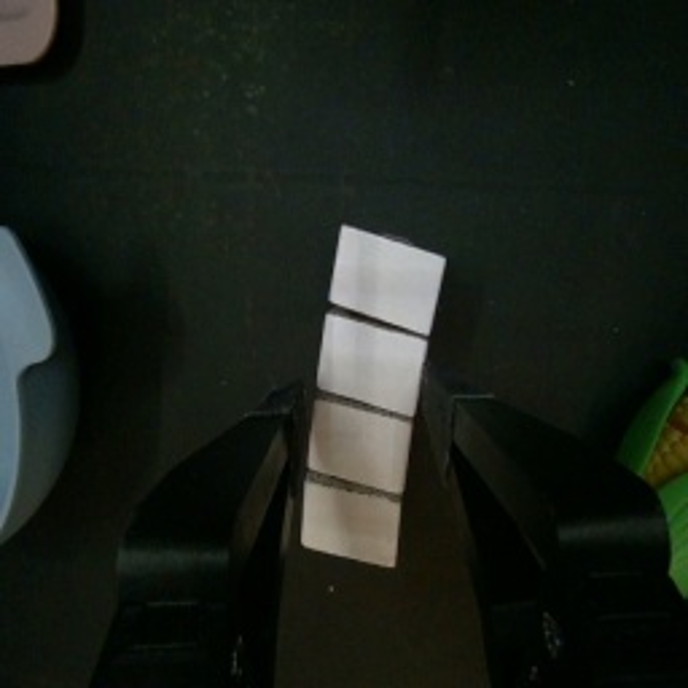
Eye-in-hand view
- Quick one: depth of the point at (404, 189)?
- about 17.9 centimetres
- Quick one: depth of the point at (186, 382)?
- about 20.7 centimetres
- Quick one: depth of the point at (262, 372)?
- about 19.9 centimetres
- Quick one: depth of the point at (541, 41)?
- about 16.5 centimetres
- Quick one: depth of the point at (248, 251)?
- about 19.4 centimetres
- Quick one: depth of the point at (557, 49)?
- about 16.5 centimetres
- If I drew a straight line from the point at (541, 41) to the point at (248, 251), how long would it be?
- about 13.8 centimetres
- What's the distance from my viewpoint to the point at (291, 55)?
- about 18.0 centimetres
